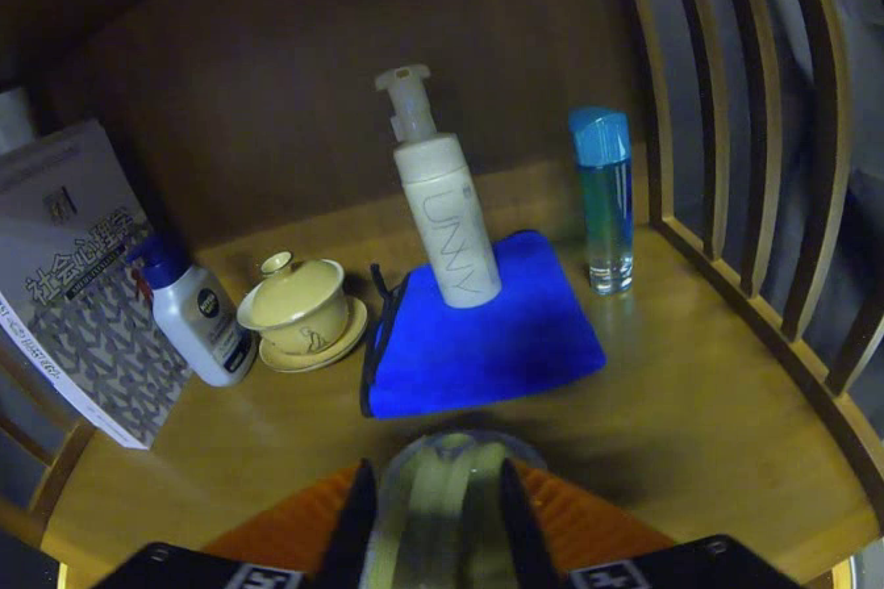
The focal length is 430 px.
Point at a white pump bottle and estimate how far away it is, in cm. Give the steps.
Position in the image: (446, 216)
Edges: (405, 197), (469, 175)
Apparent size = sqrt((469 - 405)**2 + (197 - 175)**2) = 68 px
Real size ~ 4.3 cm
Depth = focal length * real size / apparent size = 430 * 4.3 / 68 = 27.2 cm
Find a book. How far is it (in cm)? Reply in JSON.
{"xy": [73, 282], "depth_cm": 22.0}
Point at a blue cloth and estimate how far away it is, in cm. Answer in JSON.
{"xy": [488, 341], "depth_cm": 26.0}
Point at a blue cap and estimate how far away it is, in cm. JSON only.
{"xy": [161, 260], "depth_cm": 24.9}
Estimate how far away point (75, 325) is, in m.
0.216
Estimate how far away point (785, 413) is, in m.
0.161
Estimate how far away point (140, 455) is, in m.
0.247
